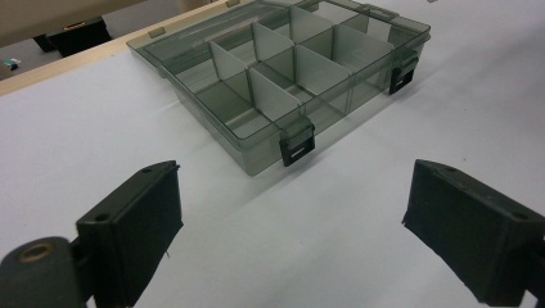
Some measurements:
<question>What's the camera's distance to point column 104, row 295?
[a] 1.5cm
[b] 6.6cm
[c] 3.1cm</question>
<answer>[b]</answer>
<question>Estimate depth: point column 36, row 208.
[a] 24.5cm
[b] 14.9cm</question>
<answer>[a]</answer>
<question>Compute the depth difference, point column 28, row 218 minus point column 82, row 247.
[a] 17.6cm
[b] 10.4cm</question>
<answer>[a]</answer>
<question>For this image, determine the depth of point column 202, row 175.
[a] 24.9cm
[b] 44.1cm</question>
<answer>[a]</answer>
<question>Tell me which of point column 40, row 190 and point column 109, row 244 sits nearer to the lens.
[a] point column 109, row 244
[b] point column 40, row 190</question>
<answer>[a]</answer>
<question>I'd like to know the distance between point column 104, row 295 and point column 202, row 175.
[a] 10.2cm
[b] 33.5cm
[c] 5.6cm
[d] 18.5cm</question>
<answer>[d]</answer>
